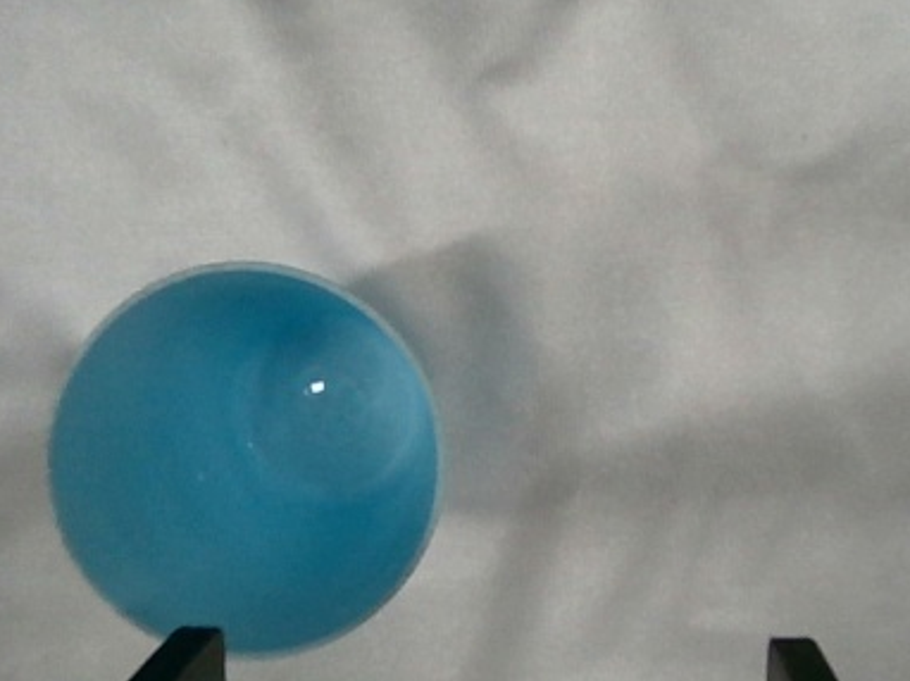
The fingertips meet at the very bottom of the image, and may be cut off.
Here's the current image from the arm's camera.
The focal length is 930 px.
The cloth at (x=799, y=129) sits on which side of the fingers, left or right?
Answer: Looks like right.
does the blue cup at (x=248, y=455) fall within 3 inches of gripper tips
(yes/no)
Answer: No.
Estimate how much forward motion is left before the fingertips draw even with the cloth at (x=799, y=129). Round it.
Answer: 10 centimeters from the fingertips.
